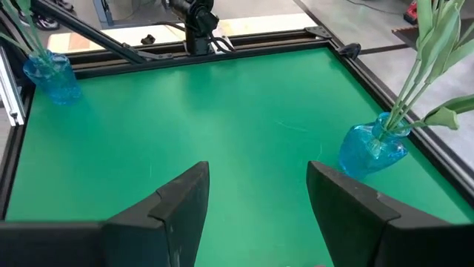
- How far must the fingertips go to be at the leaf at column 443, row 118? Answer in centimeters. Number only.
= 22.5
